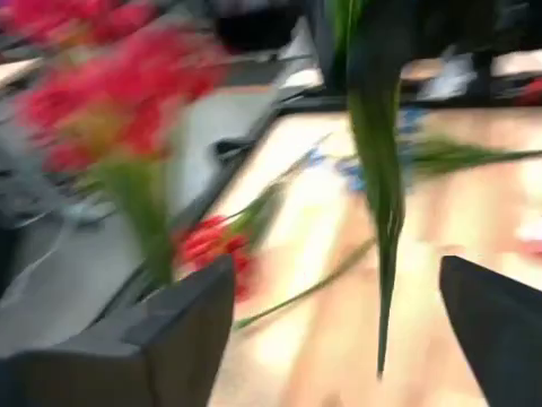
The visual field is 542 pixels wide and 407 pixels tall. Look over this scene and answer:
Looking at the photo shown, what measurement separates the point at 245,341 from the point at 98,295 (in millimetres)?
1683

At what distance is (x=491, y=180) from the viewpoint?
17.19 inches

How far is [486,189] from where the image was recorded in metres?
0.43

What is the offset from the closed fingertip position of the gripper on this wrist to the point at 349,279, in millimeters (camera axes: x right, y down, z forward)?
(69, 66, 299)

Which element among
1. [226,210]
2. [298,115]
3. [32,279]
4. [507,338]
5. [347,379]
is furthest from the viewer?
[32,279]

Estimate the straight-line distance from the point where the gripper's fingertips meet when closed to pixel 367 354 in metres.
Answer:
0.27

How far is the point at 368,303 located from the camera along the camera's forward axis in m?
0.38

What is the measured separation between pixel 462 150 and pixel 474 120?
0.319 feet

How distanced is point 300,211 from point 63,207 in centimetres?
236.2

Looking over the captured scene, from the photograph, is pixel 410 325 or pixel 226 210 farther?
pixel 226 210

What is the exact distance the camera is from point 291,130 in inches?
26.74

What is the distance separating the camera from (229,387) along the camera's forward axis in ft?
1.21

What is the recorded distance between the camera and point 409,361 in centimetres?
32.1

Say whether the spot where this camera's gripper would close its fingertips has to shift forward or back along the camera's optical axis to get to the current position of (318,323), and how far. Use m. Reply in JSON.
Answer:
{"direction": "forward", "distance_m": 0.274}

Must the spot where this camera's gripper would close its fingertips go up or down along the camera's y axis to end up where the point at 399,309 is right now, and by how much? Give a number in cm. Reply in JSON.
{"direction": "down", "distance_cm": 8.8}

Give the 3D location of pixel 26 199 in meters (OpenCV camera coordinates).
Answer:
(-1.700, -0.026, 2.721)

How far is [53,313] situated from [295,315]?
6.144 ft

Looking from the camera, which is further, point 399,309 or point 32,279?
point 32,279

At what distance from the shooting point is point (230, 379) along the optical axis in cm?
37.4

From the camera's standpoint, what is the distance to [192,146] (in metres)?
2.56

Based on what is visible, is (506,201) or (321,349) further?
(506,201)

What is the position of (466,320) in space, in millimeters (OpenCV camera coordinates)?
(49, 30, 87)

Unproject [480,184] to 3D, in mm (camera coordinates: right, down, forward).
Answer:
(266, -24, 439)

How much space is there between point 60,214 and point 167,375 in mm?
2744

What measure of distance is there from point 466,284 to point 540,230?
0.37 meters

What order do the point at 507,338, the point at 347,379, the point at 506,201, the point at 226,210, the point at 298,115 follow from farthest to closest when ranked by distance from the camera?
the point at 298,115, the point at 226,210, the point at 506,201, the point at 347,379, the point at 507,338

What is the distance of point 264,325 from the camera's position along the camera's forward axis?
15.94 inches
